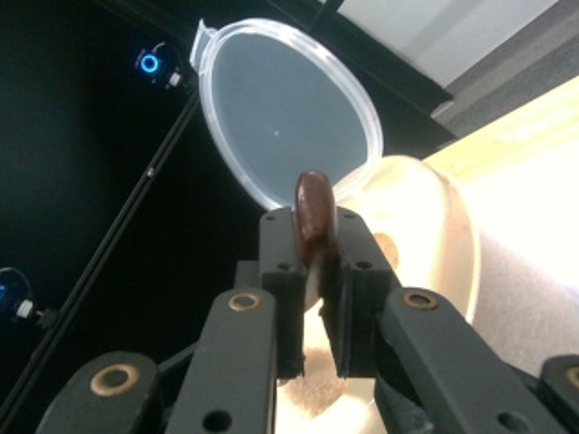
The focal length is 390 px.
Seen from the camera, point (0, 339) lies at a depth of 0.99m.
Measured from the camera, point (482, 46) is 1.69m away.
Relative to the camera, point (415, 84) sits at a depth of 1.88m.
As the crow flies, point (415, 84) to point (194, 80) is 1.06m.
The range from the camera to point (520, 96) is 1.50m.
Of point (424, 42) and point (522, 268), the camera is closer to point (522, 268).
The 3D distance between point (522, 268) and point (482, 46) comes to 1.80m.
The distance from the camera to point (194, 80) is 1.39m.
